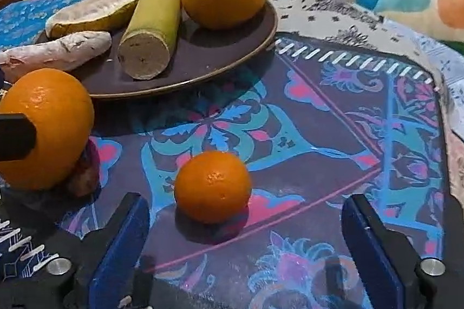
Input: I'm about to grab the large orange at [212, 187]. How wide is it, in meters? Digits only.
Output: 0.032
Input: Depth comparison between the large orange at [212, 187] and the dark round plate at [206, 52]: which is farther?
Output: dark round plate
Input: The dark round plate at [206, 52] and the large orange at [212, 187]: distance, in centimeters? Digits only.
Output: 12.5
